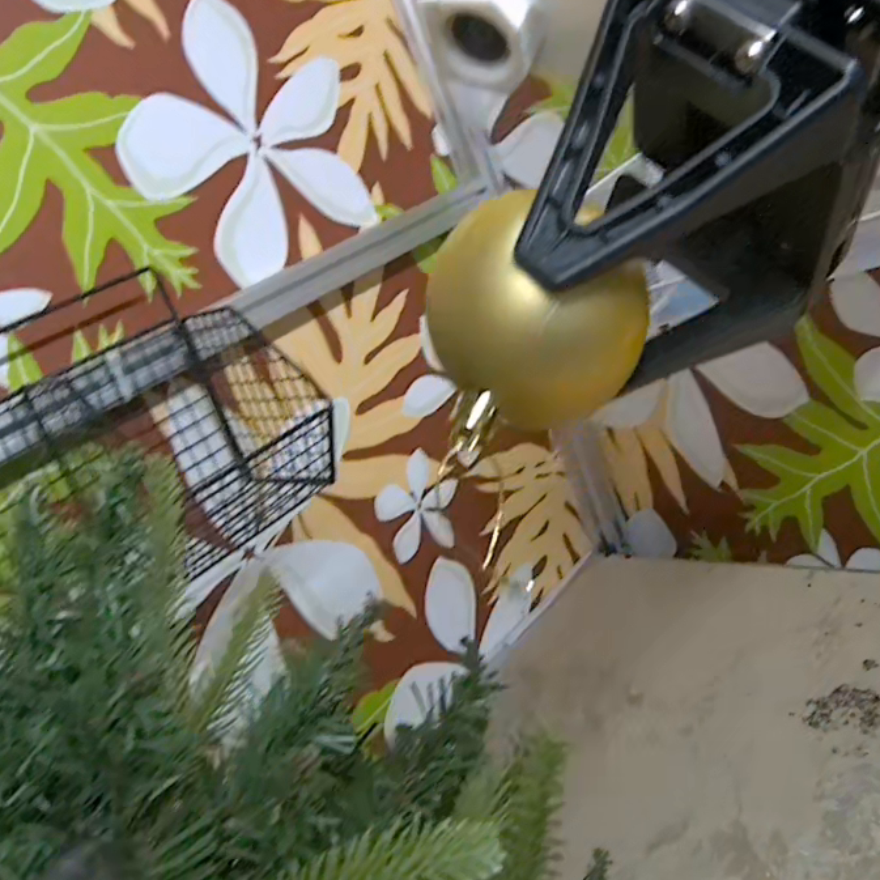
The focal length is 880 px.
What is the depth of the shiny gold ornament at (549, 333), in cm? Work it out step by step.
Actual size ~ 5.4 cm
Opposite edges: (435, 257), (625, 383)
Apparent size = sqrt((625 - 435)**2 + (383 - 257)**2) = 228 px
Distance from the camera = focal length * actual size / apparent size = 880 * 5.4 / 228 = 20.8 cm
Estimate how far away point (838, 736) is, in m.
0.602
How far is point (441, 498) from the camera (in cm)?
85.3
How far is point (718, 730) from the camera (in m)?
0.649
